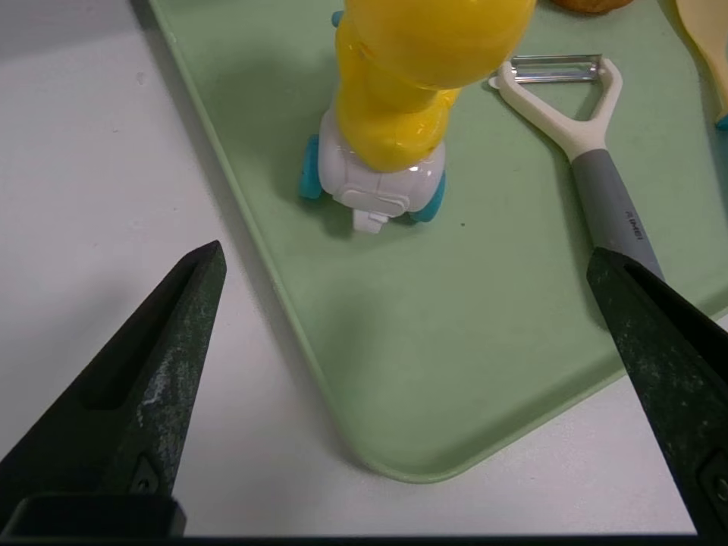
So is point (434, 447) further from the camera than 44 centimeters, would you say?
nope
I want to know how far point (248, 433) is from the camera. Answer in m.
0.178 meters
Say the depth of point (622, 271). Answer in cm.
11.0 centimeters
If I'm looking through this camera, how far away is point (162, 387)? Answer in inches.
3.3 inches
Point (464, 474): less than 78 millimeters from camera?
nope
